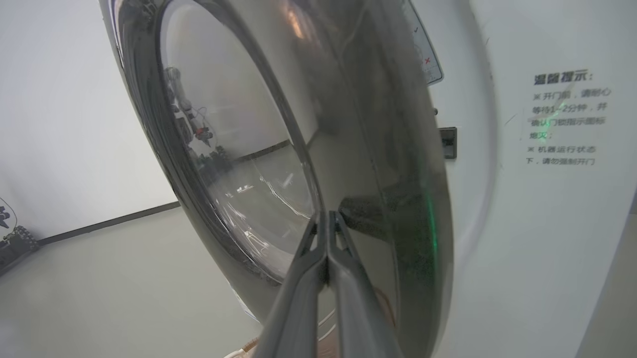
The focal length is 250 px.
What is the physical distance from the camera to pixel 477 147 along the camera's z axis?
15.9 centimetres

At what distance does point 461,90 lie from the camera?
152mm

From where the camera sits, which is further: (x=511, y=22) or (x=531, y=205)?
(x=531, y=205)

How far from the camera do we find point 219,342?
2.021 ft

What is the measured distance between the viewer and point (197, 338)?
637 mm

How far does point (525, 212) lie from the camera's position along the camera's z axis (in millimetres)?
143

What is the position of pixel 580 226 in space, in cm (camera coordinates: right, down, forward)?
(14.7, 2.8, 12.9)

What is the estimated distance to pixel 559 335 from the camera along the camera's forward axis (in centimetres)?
16.0

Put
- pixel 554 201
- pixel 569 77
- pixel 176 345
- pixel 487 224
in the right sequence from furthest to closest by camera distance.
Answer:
pixel 176 345
pixel 487 224
pixel 554 201
pixel 569 77

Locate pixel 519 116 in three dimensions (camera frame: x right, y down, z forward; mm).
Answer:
(108, -33, 127)

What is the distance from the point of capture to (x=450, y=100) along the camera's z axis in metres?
0.159

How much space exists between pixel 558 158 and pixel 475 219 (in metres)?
0.068

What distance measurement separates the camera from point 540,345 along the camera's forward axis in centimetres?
17.2

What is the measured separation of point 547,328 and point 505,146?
0.140 meters

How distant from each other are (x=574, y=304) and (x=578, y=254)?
40mm

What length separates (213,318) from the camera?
0.690 metres

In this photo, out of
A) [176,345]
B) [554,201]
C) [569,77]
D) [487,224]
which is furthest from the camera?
[176,345]

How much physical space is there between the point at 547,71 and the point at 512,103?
19 millimetres

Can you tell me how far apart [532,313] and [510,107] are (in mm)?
149

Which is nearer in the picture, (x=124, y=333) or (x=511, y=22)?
(x=511, y=22)

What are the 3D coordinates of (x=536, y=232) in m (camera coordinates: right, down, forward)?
(0.134, 0.034, 0.144)

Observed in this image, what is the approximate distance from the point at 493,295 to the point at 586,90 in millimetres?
148

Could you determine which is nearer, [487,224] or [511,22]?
[511,22]
